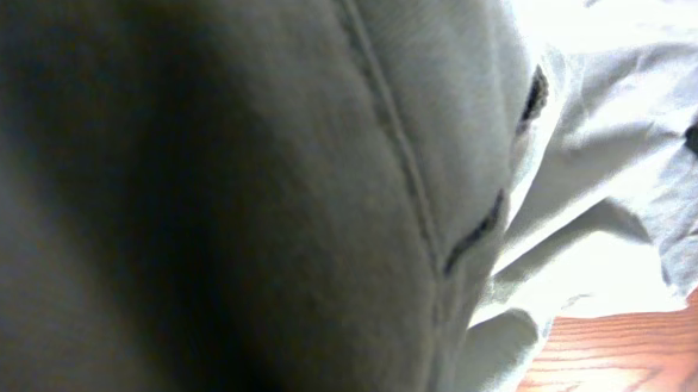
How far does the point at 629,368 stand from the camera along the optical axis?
355mm

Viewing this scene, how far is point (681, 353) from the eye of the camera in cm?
38.4

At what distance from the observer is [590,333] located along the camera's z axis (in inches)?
12.91

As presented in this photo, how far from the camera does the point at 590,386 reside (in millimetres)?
337

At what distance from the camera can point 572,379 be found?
327mm

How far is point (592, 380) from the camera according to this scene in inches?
13.28

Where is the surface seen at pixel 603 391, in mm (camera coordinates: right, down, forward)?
(227, 174, 345)

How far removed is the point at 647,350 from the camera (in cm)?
36.2

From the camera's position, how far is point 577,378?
32.9 cm

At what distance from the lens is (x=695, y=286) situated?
371 mm
